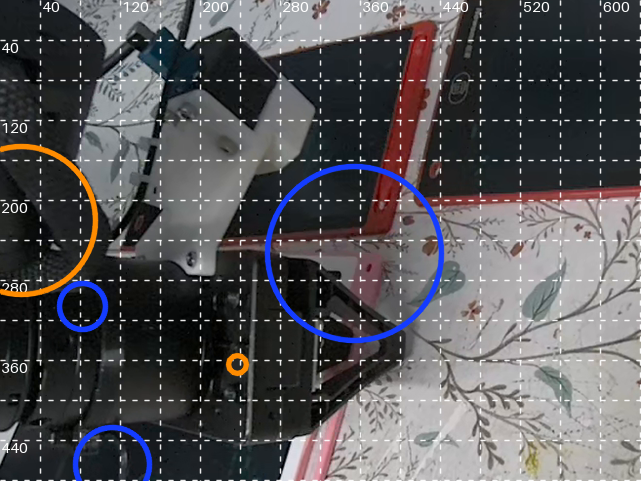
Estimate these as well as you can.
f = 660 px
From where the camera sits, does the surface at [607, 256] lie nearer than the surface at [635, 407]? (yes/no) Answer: no
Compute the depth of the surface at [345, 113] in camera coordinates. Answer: Approximately 43.8 cm.
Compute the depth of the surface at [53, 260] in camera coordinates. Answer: It's about 20.3 cm away.
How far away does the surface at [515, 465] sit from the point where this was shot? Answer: 27.0 cm.
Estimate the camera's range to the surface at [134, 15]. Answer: 68.0 cm.
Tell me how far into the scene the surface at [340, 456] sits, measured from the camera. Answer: Somewhere near 33.0 cm.
